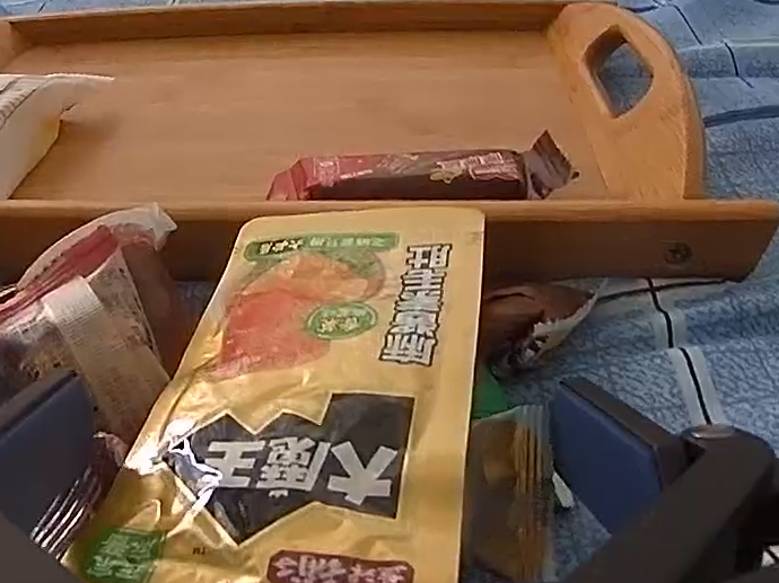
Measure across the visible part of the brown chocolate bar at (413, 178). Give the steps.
Actual size: about 9.4 cm
Edge pixels: (268, 192), (569, 163)
Size in the image = sqrt((569 - 268)^2 + (192 - 163)^2) = 302 px
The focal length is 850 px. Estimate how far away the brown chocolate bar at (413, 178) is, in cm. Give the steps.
Distance from the camera = focal length * actual size / size in the image = 850 * 9.4 / 302 = 26.5 cm
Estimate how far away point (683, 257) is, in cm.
22.0
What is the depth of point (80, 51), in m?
0.45
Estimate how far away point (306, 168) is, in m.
0.26
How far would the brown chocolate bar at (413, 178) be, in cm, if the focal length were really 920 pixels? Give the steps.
Distance from the camera = focal length * actual size / size in the image = 920 * 9.4 / 302 = 28.6 cm
